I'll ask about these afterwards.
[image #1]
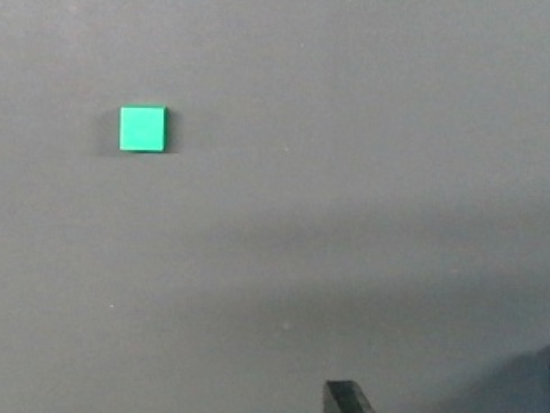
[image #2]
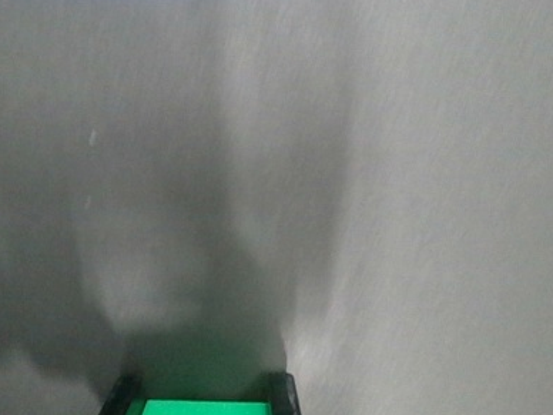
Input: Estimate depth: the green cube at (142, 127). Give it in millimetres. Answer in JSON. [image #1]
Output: {"value_mm": 528}
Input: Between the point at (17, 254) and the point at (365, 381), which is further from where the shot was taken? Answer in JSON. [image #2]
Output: {"value": "point at (365, 381)"}
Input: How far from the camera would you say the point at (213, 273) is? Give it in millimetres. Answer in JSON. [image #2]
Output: {"value_mm": 145}
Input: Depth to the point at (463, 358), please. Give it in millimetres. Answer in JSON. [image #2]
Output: {"value_mm": 163}
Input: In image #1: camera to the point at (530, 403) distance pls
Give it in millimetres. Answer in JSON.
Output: {"value_mm": 647}
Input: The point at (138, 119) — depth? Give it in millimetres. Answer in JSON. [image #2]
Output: {"value_mm": 131}
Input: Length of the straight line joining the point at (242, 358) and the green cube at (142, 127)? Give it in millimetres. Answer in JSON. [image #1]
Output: {"value_mm": 233}
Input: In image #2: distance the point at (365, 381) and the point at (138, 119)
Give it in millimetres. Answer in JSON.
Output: {"value_mm": 97}
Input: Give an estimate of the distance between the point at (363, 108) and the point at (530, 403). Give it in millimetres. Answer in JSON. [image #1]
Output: {"value_mm": 316}
